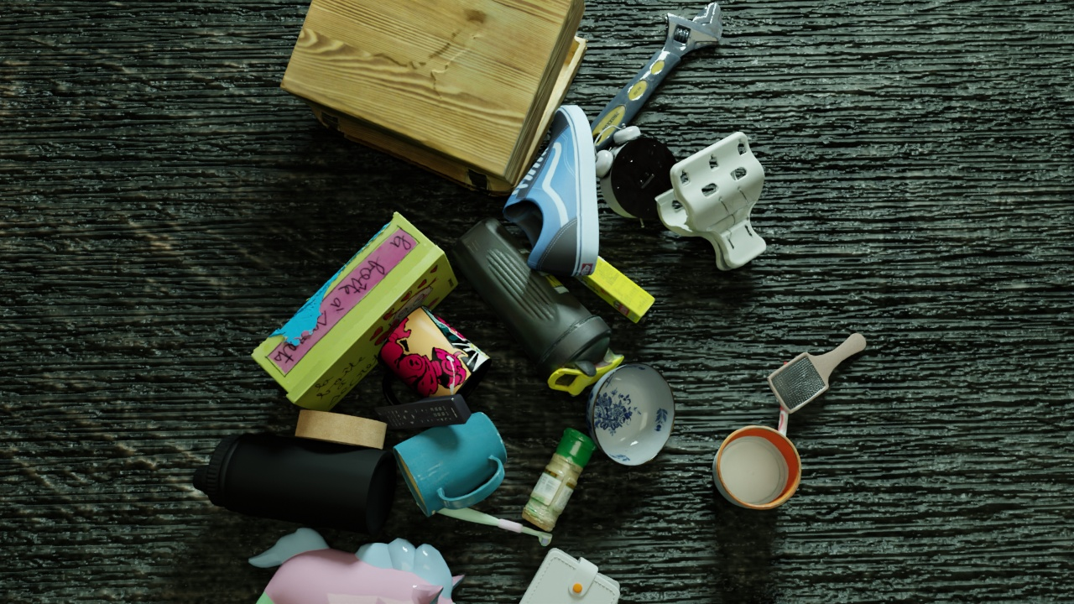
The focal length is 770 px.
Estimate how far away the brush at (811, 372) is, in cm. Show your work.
Edge pixels: (776, 397), (864, 338)
True size parallel to the image plane ≈ 12.2 cm
Size in pixels = √((864 - 776)² + (397 - 338)²) = 106 px
Distance = focal length · true size / size in pixels = 770 · 12.2 / 106 = 88.6 cm
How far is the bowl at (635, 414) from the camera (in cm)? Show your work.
Edge pixels: (631, 363), (631, 465)
True size parallel to the image plane ≈ 11.3 cm
Size in pixels = 465 - 363 = 102 px
Distance = focal length · true size / size in pixels = 770 · 11.3 / 102 = 85.3 cm
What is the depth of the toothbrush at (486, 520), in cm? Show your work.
Edge pixels: (443, 508), (551, 541)
True size parallel to the image plane ≈ 12.5 cm
Size in pixels = √((551 - 443)² + (541 - 508)²) = 113 px
Distance = focal length · true size / size in pixels = 770 · 12.5 / 113 = 85.2 cm
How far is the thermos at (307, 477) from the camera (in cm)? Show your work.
Edge pixels: (197, 468), (394, 498)
True size parallel to the image plane ≈ 21.2 cm
Size in pixels = √((394 - 197)² + (498 - 468)²) = 199 px
Distance = focal length · true size / size in pixels = 770 · 21.2 / 199 = 82.0 cm
